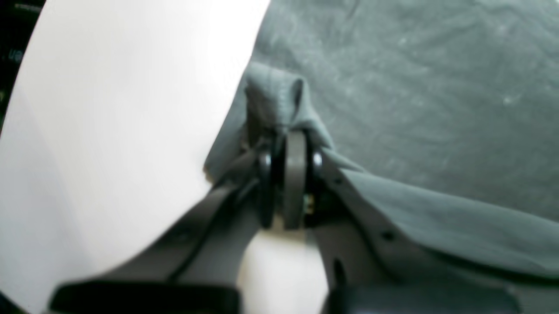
Input: Compute the norm of the vector from point x=125, y=224 to the pinched t-shirt located at x=415, y=108.
A) 182 millimeters
B) 257 millimeters
Output: B
Input: Compute the norm of the vector from point x=477, y=73 to point x=287, y=59.
A) 677 millimeters
B) 323 millimeters
C) 154 millimeters
Output: C
Input: Compute the norm of the vector from point x=486, y=104 to point x=495, y=83.
A) 40 millimeters
B) 9 millimeters
C) 4 millimeters
D) 19 millimeters
Output: D
